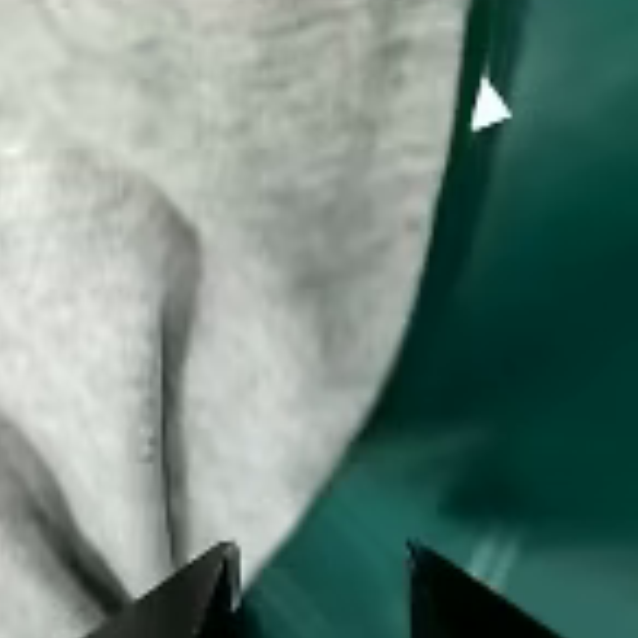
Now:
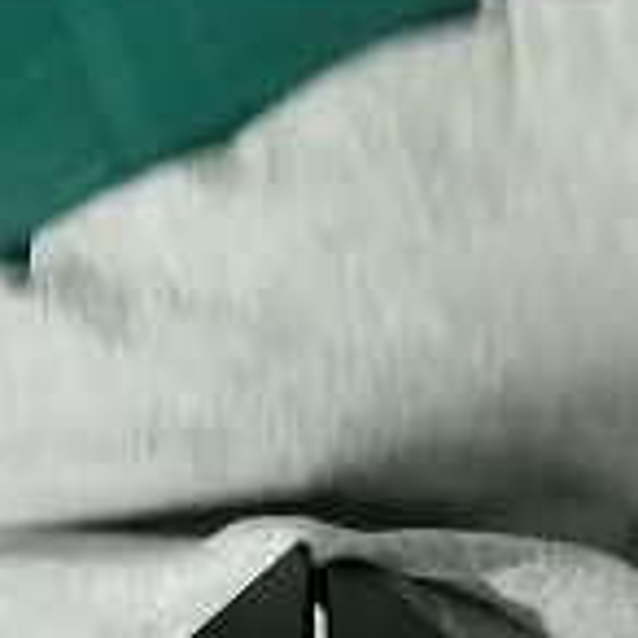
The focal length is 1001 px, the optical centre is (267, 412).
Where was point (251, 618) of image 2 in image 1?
on the gripper
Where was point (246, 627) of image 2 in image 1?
on the gripper
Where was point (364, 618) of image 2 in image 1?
on the gripper
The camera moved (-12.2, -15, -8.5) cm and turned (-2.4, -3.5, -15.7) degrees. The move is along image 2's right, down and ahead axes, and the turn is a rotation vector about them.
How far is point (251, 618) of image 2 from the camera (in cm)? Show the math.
In image 1: it moves with the camera, so can't triangulate
Depth by eye ≈ 13.4 cm
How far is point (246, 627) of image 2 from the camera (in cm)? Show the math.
In image 1: it moves with the camera, so can't triangulate
Depth by eye ≈ 13.0 cm
